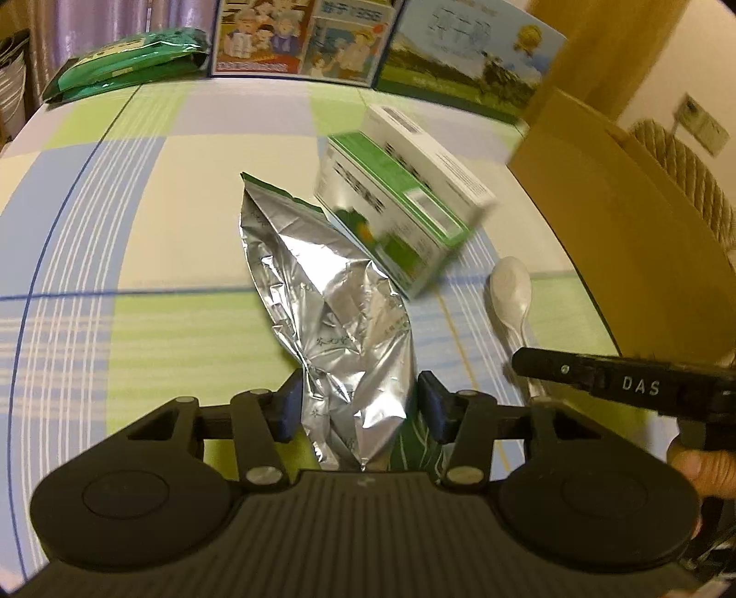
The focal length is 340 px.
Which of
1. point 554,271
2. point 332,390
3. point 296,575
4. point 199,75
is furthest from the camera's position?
point 199,75

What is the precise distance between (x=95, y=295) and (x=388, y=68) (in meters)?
0.43

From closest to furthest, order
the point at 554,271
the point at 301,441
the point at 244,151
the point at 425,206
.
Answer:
the point at 301,441
the point at 425,206
the point at 244,151
the point at 554,271

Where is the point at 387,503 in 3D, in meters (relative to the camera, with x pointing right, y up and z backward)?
(0.004, -0.038, -0.054)

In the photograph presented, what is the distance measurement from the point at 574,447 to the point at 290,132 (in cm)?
32.9

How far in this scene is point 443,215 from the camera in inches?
7.82

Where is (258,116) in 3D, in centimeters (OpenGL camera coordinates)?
(-10.9, 18.2, -30.5)

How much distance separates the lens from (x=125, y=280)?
17.3cm

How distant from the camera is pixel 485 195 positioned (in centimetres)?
20.1

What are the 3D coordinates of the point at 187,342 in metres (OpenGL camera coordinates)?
(-0.097, -0.026, -0.168)

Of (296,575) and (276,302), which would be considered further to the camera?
(276,302)

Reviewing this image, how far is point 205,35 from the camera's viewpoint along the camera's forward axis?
285 millimetres

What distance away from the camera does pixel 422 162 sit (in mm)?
212

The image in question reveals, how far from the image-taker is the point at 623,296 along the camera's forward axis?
0.859ft

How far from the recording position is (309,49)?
1.118 ft

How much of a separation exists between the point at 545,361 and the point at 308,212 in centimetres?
14.2

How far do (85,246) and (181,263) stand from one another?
7.7cm

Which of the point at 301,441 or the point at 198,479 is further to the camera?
the point at 301,441

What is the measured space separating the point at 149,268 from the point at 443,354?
19.4 centimetres

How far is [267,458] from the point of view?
6.5 centimetres

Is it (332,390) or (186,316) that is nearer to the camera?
(332,390)

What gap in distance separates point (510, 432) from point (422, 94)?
1.576ft

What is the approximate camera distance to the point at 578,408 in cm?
21.6
